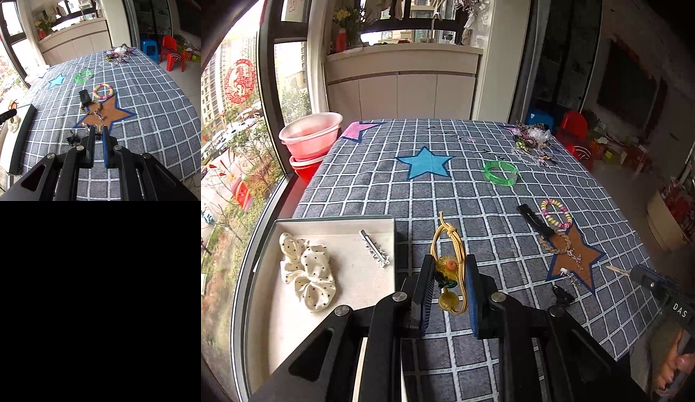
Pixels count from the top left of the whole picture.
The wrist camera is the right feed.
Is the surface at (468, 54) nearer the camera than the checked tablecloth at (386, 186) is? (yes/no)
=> No.
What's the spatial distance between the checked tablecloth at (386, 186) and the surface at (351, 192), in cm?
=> 7.0 cm.
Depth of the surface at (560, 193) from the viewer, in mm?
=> 380 mm.
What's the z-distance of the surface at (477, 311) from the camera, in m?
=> 0.069 m.
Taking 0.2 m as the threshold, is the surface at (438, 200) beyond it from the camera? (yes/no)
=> Yes.
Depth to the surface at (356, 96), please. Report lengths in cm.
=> 109.8 cm.
